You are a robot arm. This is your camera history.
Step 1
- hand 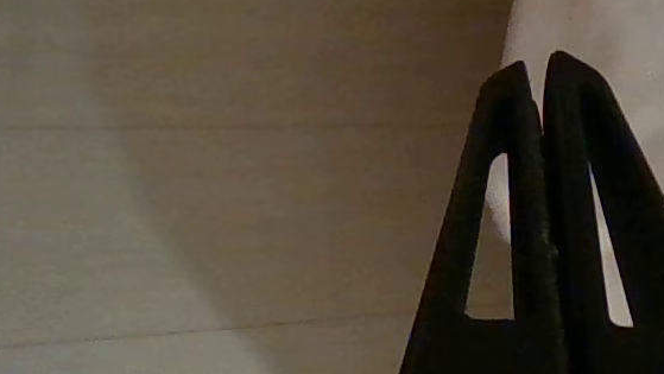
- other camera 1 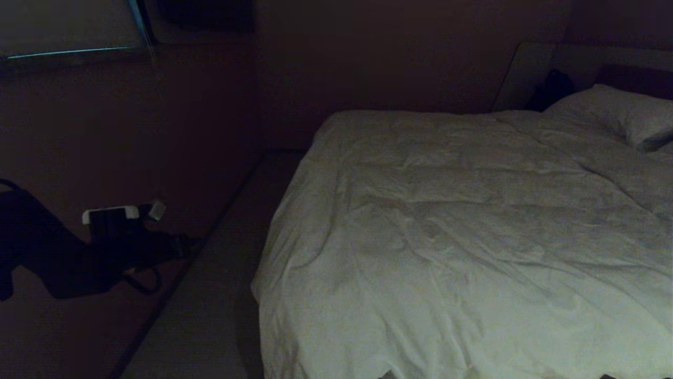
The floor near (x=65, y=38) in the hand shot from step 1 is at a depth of 0.748 m.
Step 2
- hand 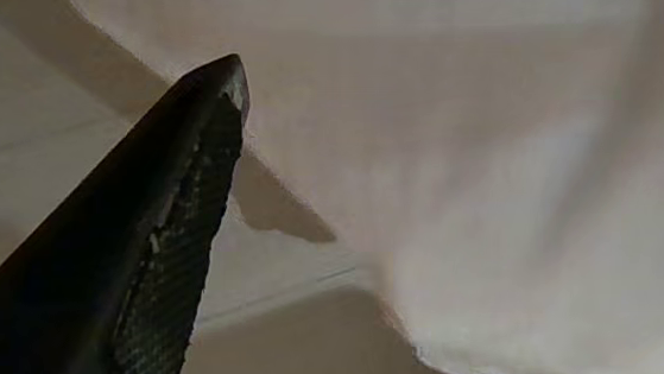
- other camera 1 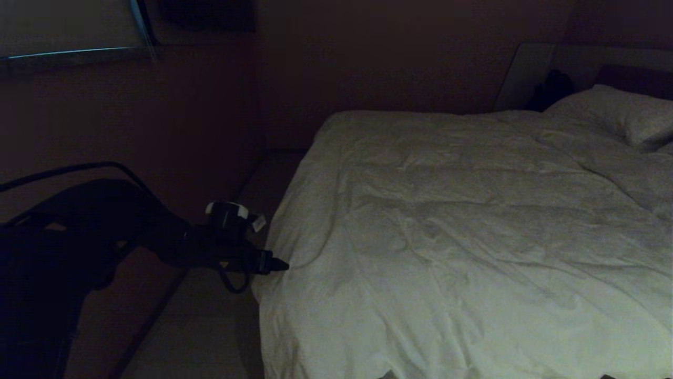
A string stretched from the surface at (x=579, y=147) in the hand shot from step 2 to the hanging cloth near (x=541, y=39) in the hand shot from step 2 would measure 0.026 m.
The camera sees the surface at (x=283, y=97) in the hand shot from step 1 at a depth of 0.779 m.
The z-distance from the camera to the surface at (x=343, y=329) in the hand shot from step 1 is 0.736 m.
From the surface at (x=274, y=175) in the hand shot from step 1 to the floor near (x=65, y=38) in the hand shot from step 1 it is 0.226 m.
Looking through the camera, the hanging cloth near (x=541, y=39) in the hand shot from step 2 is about 0.137 m away.
